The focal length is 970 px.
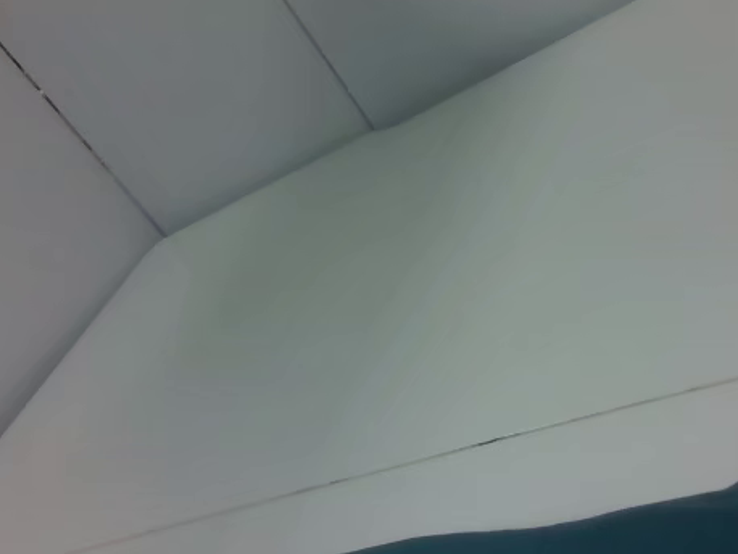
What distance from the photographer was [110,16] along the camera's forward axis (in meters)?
1.156

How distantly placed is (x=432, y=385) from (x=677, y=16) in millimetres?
436

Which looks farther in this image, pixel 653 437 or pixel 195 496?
pixel 195 496

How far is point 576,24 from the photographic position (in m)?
0.969

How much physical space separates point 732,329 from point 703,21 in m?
0.408

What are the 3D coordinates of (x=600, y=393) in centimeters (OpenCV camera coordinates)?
(12.0, 6.1, 50.3)

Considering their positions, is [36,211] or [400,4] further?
[36,211]

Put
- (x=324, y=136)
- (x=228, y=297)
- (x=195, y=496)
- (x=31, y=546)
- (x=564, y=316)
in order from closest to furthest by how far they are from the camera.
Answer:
(x=564, y=316) < (x=195, y=496) < (x=31, y=546) < (x=228, y=297) < (x=324, y=136)

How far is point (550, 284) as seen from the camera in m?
0.621

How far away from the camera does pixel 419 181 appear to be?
913 millimetres

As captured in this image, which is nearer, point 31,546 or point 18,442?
point 31,546

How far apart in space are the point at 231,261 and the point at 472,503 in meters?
0.624

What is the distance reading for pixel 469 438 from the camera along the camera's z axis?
21.35 inches

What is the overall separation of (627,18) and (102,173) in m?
0.709

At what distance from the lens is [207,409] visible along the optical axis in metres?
0.799

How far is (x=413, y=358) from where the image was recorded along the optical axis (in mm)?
653

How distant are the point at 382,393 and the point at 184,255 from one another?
0.622 m

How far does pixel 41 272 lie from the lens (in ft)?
3.929

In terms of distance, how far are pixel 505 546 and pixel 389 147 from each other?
0.650 meters

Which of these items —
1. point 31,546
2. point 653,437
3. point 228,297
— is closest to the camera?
point 653,437

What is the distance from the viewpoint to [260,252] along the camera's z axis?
3.410ft

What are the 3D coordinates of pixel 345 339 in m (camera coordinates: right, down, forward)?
(-0.018, 0.047, 0.744)

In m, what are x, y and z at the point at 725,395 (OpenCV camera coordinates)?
(0.164, 0.054, 0.447)
